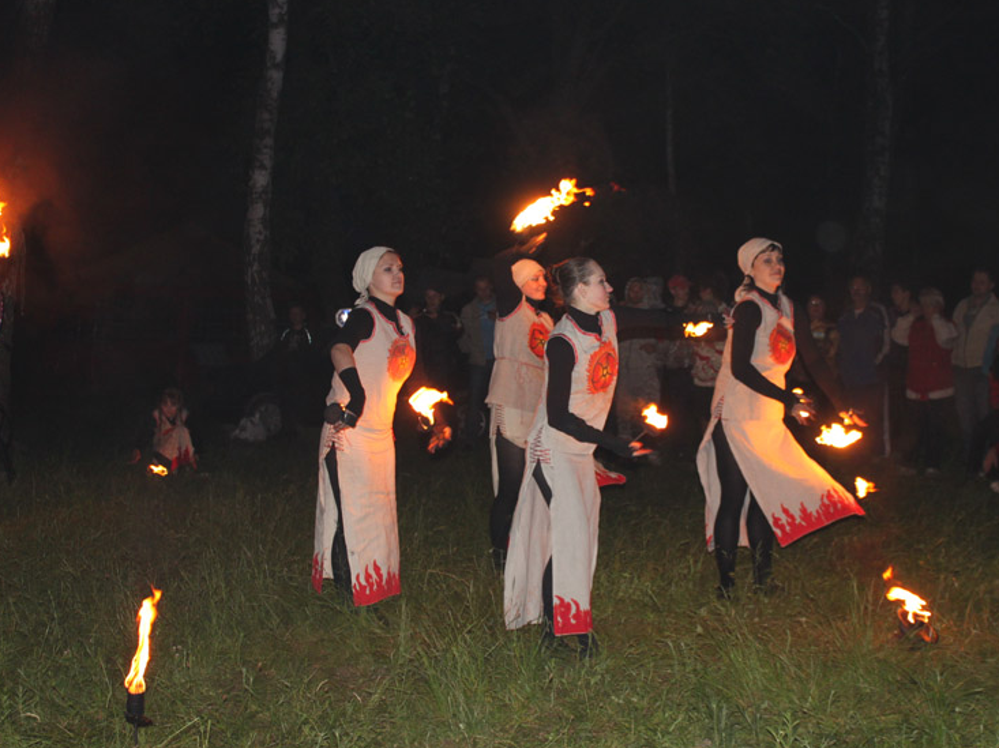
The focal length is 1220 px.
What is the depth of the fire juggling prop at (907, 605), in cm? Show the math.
Edge pixels: (892, 567), (923, 641)
Physical size ≈ 41.1 cm
Apparent size = √((923 − 892)² + (641 − 567)²) = 80 px
Distance = focal length × physical size / apparent size = 1220 × 41.1 / 80 = 626.8 cm
